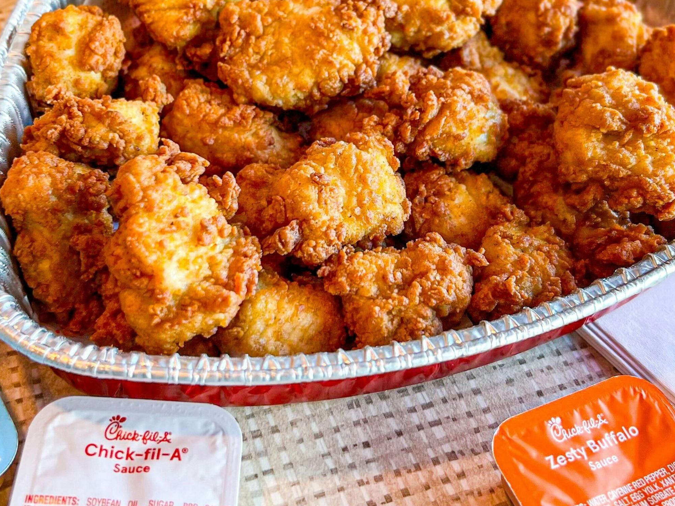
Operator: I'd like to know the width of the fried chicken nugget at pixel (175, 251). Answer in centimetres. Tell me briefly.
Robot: 3.6 centimetres, roughly.
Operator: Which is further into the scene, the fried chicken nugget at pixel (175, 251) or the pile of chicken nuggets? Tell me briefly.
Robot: That's the pile of chicken nuggets.
